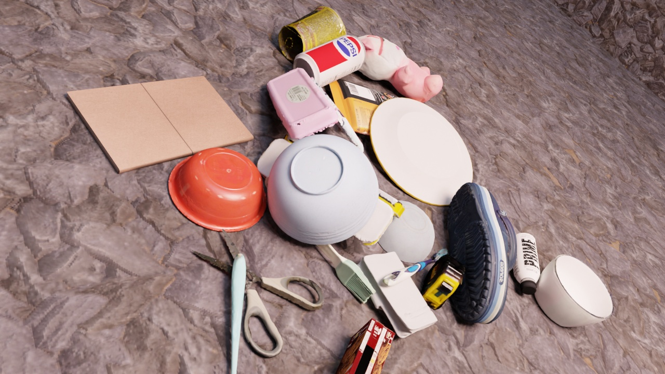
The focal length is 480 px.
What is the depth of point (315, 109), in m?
0.716
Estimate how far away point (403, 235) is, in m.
0.704
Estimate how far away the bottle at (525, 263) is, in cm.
79.7
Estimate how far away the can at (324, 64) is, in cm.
88.6
